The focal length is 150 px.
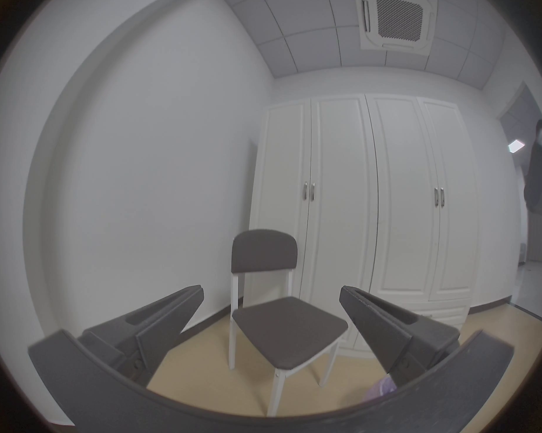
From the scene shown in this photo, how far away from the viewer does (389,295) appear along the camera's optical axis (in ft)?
2.178

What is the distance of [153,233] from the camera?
647 mm

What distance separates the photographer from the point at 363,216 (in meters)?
0.770

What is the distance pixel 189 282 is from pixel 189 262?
0.132m

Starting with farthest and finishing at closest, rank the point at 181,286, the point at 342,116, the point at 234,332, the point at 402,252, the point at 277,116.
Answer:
the point at 277,116 → the point at 342,116 → the point at 181,286 → the point at 402,252 → the point at 234,332

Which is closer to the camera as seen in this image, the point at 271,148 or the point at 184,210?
the point at 184,210

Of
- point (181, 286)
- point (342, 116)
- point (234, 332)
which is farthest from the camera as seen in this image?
point (342, 116)

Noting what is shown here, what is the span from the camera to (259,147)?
1.069m

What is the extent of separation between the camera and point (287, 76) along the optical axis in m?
1.687

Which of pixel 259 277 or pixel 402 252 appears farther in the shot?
pixel 259 277

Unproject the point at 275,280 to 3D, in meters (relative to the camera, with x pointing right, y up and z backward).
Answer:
(0.030, -0.416, -0.940)

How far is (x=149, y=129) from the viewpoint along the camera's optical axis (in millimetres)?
562

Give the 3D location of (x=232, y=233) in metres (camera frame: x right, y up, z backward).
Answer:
(-0.311, -0.139, -1.224)

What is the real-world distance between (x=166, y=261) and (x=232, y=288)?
411 mm

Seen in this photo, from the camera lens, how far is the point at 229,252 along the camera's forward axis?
1193 mm

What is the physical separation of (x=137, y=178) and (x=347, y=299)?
0.849 meters

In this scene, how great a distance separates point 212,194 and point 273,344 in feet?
3.029

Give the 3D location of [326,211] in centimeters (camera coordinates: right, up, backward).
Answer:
(32.3, 2.7, -85.3)

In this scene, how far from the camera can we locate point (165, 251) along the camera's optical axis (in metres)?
0.706

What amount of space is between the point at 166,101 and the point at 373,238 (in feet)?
4.471

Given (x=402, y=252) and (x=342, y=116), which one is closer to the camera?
(x=402, y=252)

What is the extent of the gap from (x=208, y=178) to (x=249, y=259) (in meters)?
0.628

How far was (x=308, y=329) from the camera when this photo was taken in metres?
0.489
